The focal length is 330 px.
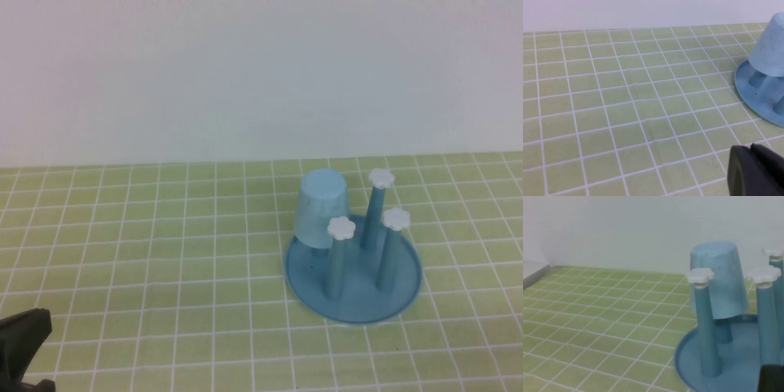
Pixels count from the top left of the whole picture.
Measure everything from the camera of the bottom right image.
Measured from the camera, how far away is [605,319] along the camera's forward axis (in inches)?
24.36

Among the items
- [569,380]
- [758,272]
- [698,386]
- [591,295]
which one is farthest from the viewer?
[591,295]

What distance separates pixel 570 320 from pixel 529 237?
0.43m

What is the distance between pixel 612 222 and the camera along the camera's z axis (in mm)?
775

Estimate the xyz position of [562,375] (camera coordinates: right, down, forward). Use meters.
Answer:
(-0.134, 0.121, 0.485)

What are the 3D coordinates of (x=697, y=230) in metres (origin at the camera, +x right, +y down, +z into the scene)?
(0.090, -0.129, 0.674)

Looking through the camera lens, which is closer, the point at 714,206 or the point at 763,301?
the point at 763,301

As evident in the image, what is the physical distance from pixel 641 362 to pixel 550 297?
0.37m

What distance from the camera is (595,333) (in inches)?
22.77

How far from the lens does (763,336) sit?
14.40 inches

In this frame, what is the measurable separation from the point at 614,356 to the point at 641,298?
7.58 inches

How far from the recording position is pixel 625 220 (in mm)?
753

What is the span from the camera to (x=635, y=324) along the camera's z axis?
582mm

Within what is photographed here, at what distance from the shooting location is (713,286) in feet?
1.40

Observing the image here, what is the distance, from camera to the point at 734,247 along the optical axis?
42.8 centimetres

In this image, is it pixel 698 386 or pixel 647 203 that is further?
pixel 647 203

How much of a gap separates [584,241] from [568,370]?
0.44m
